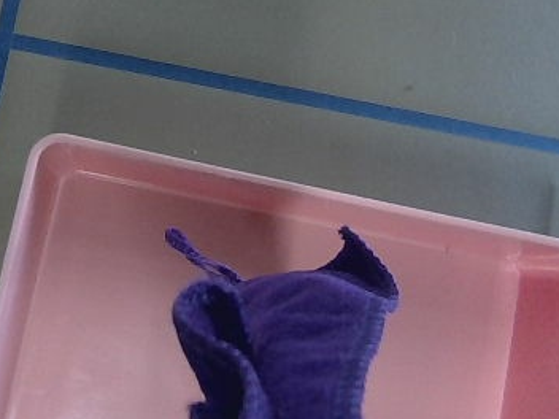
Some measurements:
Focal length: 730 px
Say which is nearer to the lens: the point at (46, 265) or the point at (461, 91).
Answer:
The point at (46, 265) is the nearer one.
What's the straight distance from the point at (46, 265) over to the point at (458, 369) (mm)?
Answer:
About 265 millimeters apart.
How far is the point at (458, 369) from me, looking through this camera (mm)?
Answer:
It's roughly 488 millimeters from the lens.
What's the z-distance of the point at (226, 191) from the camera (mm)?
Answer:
441 millimeters from the camera.
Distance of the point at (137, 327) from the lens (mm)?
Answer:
The point at (137, 327) sits about 438 millimeters away.
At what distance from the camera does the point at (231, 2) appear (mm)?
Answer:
458 millimeters or so.
